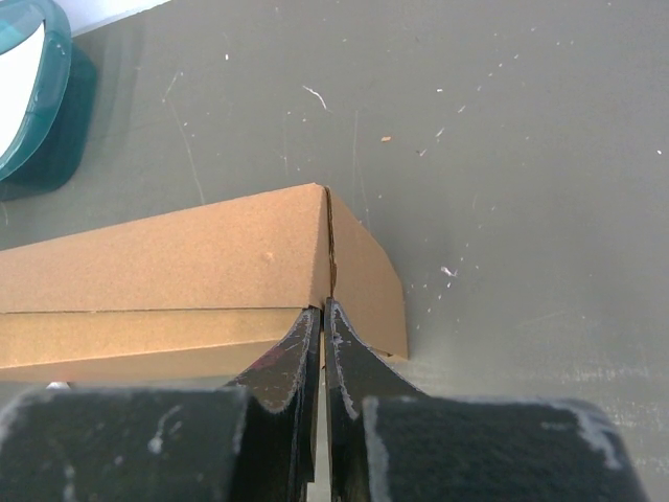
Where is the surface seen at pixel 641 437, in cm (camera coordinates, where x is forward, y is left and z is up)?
(25.3, -19.1, -11.4)

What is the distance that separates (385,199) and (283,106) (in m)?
0.15

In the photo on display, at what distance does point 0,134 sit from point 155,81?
20.4 cm

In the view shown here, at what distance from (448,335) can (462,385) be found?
37mm

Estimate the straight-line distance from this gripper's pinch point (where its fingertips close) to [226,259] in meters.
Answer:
0.05

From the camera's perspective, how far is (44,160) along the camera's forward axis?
0.47m

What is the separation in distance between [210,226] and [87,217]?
1.252 ft

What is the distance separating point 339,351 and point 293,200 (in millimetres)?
88

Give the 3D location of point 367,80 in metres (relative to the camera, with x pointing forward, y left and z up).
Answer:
(0.390, -0.032, 0.167)

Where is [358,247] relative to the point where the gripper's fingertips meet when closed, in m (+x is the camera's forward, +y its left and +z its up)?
(0.061, -0.016, 0.024)

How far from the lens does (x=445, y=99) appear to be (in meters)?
0.36

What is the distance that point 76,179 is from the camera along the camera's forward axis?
500mm

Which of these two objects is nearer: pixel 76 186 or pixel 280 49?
pixel 280 49

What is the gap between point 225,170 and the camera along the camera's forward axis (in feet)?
1.38

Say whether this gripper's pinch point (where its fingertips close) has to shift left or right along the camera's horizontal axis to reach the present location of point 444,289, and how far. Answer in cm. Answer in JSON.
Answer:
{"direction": "right", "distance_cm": 8.9}

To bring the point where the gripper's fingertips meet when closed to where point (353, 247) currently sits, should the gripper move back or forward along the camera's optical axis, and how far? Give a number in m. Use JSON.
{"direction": "forward", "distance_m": 0.055}

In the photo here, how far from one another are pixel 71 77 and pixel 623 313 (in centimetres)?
63.6

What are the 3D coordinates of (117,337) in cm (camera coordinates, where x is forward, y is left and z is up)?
(18.2, 9.7, -3.7)

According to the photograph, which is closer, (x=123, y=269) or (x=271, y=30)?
(x=123, y=269)

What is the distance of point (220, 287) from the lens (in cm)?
16.1

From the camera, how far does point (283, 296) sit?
0.491ft

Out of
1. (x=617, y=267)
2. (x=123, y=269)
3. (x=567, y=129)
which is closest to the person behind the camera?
(x=123, y=269)

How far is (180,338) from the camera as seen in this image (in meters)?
0.17

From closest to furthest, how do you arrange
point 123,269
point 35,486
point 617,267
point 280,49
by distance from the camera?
point 35,486, point 123,269, point 617,267, point 280,49

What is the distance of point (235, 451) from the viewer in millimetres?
30

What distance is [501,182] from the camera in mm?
322

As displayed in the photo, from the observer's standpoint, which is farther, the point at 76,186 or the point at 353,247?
the point at 76,186
